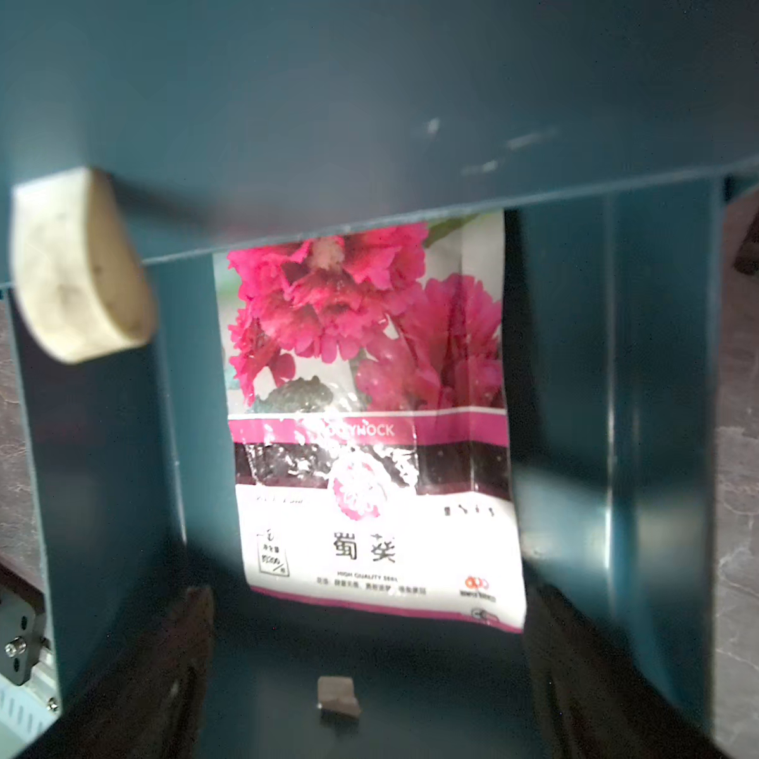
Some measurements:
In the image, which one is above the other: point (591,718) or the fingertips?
the fingertips
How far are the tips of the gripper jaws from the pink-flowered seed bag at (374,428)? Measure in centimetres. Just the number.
6.5
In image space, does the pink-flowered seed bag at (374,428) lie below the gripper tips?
no
